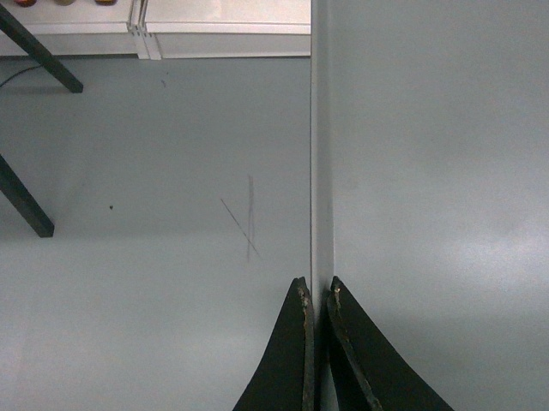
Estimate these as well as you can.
How far away from the viewer does pixel (436, 209) sit?

4.6 inches.

Give me the range from the camera to pixel (208, 26).

45.4 inches.

Are the camera and pixel (521, 48) separated by more than 10 inches? Return a boolean.

False

Which is the more distant of pixel (288, 305) and pixel (521, 313)?

Pixel (521, 313).

What's the distance to pixel (450, 110) from the camera position?

5.1 inches.

